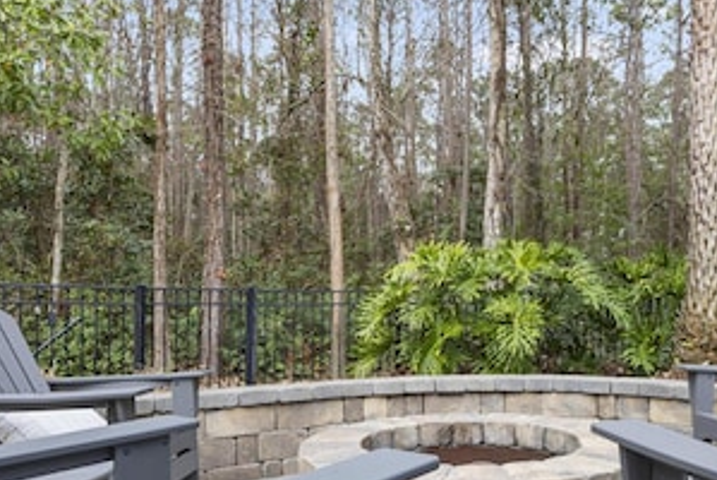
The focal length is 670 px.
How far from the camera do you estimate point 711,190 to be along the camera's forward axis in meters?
5.15

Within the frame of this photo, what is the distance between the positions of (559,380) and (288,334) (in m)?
2.43

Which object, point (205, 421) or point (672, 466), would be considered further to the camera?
point (205, 421)

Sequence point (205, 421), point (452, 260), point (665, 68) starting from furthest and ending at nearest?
point (665, 68), point (452, 260), point (205, 421)

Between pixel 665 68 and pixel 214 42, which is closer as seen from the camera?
pixel 214 42

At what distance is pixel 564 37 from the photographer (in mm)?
13713

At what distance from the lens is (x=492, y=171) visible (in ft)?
23.9

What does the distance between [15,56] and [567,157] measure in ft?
35.6

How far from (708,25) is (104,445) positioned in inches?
208

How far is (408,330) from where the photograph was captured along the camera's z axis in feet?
17.5

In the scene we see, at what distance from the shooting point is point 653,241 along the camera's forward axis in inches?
577

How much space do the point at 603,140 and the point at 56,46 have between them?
547 inches

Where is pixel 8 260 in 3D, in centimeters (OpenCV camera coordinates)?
(-523, 39, 1148)

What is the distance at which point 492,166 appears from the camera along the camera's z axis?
729 cm

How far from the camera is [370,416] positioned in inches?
168

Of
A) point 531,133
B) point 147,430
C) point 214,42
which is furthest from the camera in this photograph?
point 531,133

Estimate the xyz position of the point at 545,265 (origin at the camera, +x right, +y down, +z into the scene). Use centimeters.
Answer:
(149, 20, 514)

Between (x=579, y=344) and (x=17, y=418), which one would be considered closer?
(x=17, y=418)

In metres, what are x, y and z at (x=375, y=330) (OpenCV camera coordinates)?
(0.17, 0.72, 5.35)

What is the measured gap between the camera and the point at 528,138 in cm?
1298

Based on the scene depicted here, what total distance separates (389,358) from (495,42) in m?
3.85

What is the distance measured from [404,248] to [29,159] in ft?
22.4

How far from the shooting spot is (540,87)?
46.0 feet
